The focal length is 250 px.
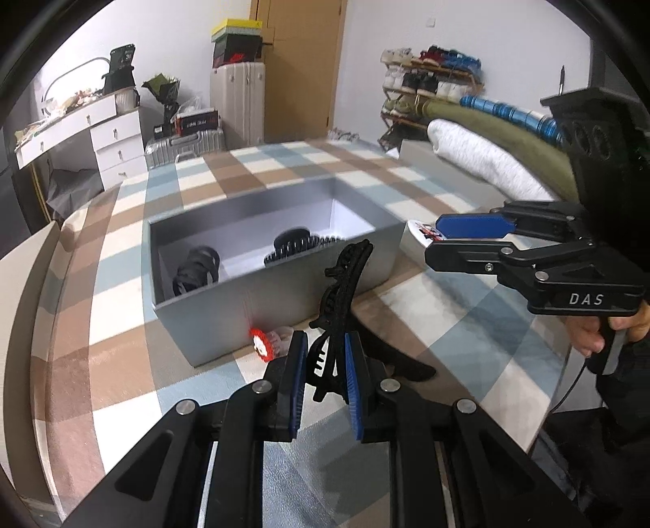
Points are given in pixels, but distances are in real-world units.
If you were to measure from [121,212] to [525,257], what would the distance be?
473 millimetres

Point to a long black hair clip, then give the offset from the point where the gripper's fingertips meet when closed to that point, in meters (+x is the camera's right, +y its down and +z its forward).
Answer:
[341, 301], offset (0.009, -0.023, -0.004)

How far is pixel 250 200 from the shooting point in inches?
7.99

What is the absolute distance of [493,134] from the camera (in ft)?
1.021

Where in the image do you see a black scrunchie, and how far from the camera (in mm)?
[197,270], 151 mm

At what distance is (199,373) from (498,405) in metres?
0.222

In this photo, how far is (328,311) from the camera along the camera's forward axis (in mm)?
134

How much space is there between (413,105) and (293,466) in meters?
1.839

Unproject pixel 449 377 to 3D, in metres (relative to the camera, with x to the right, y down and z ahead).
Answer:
(0.094, 0.075, 0.160)

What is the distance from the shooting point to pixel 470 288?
0.767ft

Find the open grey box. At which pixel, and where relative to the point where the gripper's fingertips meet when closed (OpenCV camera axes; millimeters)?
[228,309], offset (-55, -17, 4)

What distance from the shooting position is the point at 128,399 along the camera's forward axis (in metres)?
0.117

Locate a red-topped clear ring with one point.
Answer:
(266, 343)

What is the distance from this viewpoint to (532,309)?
0.084 meters

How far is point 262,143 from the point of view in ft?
4.948

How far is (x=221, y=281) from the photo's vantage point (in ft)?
0.396

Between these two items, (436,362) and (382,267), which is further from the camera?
(382,267)

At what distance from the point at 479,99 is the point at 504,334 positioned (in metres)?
0.445

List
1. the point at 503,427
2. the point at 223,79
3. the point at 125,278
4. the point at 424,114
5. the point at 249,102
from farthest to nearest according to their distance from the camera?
the point at 249,102
the point at 223,79
the point at 424,114
the point at 125,278
the point at 503,427

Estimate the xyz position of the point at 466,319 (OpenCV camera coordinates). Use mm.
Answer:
(131, 39, 203)

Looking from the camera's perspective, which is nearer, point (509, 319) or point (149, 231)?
point (149, 231)
